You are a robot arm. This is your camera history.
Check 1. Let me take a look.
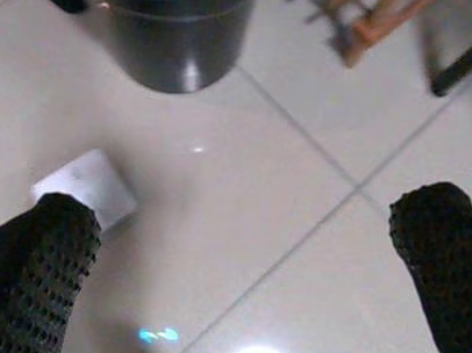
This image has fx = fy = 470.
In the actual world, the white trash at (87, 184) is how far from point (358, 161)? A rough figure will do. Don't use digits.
Thirty-seven centimetres
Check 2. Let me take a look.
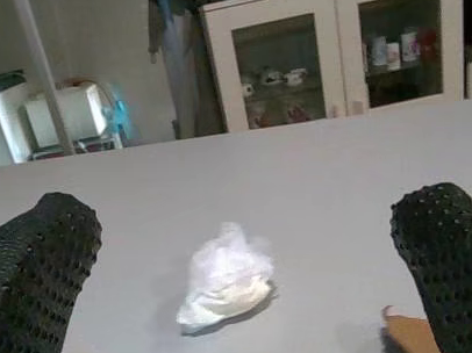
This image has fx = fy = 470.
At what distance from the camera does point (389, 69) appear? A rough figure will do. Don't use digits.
One hundred twenty-six centimetres
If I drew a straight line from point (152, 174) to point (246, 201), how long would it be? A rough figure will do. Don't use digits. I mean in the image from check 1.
Thirteen centimetres
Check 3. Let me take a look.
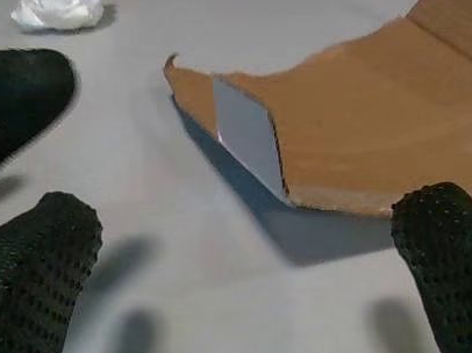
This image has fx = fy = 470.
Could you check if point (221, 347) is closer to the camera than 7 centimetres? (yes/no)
No
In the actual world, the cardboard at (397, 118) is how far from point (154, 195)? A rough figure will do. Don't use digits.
Twelve centimetres
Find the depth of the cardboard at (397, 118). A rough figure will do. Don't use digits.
Twenty-two centimetres
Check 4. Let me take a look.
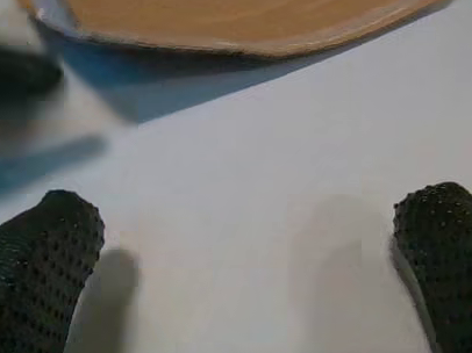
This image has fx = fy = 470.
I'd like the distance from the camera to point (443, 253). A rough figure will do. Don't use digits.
Nine centimetres
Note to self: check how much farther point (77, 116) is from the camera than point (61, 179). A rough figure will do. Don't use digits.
Two centimetres
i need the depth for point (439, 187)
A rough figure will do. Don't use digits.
Ten centimetres
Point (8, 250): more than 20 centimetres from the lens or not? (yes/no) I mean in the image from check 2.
No
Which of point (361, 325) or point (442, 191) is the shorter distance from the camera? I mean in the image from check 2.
Point (442, 191)
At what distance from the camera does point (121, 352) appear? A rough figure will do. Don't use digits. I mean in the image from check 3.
Fourteen centimetres
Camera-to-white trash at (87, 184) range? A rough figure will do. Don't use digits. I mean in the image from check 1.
Fifty-eight centimetres
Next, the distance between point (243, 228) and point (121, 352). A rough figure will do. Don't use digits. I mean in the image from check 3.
Six centimetres
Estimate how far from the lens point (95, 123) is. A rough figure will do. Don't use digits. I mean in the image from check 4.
Sixteen centimetres
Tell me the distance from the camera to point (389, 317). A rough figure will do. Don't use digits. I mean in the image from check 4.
Ten centimetres
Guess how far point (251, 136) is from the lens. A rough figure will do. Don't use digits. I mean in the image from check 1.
Sixty-six centimetres
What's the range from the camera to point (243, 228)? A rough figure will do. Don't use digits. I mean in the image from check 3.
Seventeen centimetres
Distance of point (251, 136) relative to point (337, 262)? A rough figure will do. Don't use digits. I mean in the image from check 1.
Twenty-one centimetres
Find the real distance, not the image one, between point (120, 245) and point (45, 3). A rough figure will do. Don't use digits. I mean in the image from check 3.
Twenty-one centimetres
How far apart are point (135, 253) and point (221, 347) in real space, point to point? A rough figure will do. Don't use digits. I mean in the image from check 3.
Five centimetres
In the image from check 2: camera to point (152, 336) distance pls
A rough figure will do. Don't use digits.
Twenty-eight centimetres
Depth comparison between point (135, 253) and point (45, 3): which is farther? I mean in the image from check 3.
Point (45, 3)
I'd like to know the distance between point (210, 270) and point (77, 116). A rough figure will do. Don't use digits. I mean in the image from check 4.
Eight centimetres
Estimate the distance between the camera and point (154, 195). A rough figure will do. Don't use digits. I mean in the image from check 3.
Nineteen centimetres
